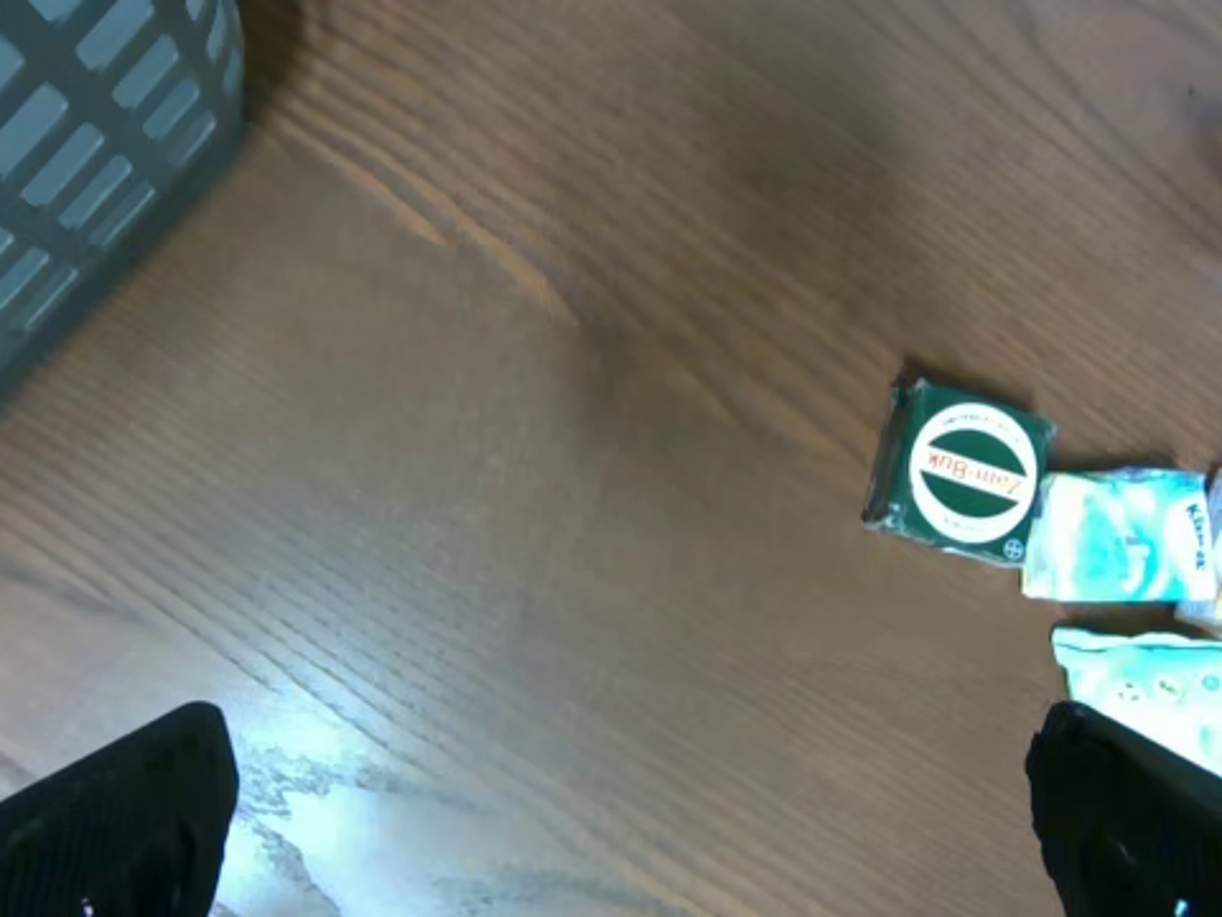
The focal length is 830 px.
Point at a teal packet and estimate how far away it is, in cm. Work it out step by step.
Position in the image: (1118, 546)
Opposite edges: (1029, 536), (1210, 536)
Apparent span = 1210 - 1029 = 181 px
True span ≈ 7.7 cm
Distance = focal length × true span / apparent span = 830 × 7.7 / 181 = 35.3 cm
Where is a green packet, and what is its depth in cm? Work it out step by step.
Position in the image: (961, 459)
Opposite edges: (879, 452), (1035, 491)
Apparent span = √((1035 - 879)² + (491 - 452)²) = 161 px
True span ≈ 6.4 cm
Distance = focal length × true span / apparent span = 830 × 6.4 / 161 = 33.0 cm
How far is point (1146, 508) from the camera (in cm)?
33.8
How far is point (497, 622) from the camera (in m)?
0.324
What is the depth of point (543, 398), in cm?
33.4
